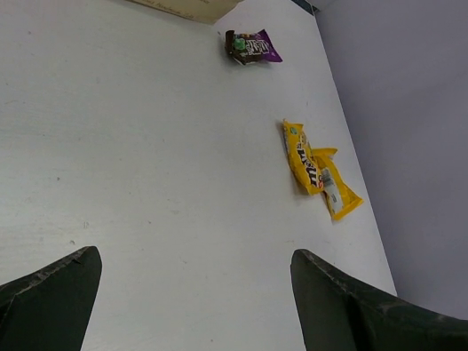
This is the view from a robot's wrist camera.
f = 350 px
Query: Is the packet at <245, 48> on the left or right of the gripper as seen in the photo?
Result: right
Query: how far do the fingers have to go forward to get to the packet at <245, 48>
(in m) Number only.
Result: 0.431
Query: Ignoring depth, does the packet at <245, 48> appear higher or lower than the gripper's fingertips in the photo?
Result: higher
